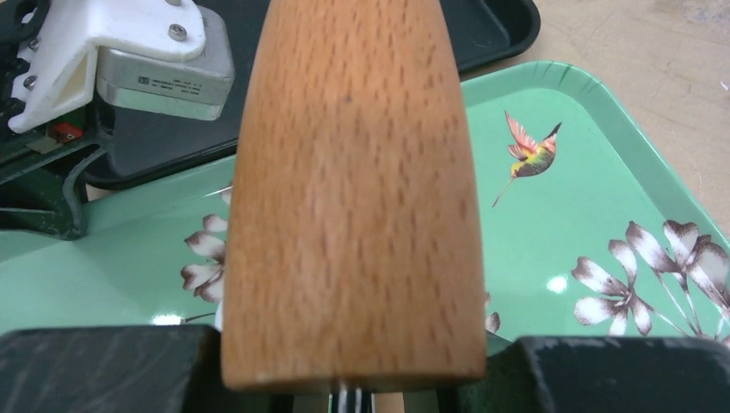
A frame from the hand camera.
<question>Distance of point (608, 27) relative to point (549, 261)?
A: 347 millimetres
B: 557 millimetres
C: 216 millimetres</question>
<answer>C: 216 millimetres</answer>
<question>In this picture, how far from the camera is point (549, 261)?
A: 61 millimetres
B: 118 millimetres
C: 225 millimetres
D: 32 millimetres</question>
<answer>C: 225 millimetres</answer>
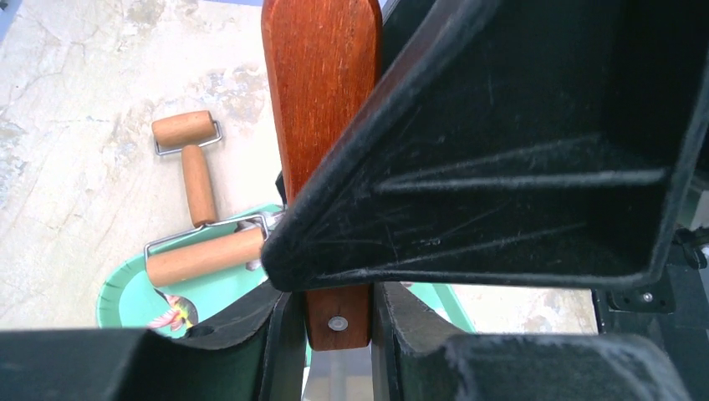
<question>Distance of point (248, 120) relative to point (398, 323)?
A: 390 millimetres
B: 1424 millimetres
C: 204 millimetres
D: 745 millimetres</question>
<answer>A: 390 millimetres</answer>
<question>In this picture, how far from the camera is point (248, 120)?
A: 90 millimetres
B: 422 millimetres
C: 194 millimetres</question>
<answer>B: 422 millimetres</answer>
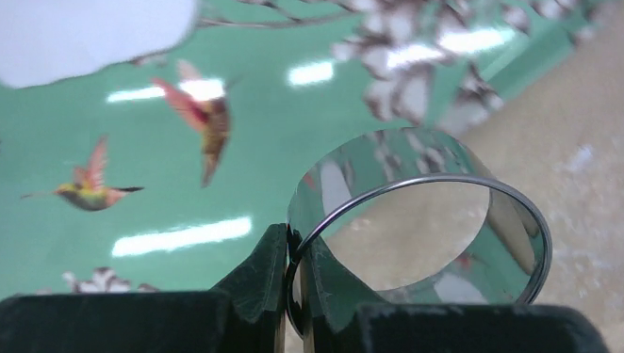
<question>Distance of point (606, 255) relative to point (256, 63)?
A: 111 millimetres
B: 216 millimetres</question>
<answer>B: 216 millimetres</answer>
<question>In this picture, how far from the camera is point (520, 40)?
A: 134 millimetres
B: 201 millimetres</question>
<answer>B: 201 millimetres</answer>
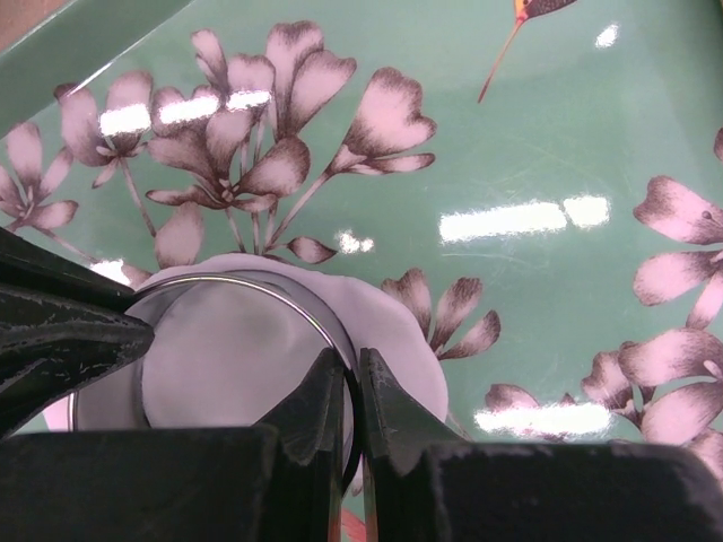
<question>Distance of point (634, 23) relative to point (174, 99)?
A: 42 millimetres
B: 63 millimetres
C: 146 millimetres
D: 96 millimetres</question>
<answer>C: 146 millimetres</answer>
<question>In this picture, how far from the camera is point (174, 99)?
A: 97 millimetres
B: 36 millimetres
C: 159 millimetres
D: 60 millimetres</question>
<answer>C: 159 millimetres</answer>
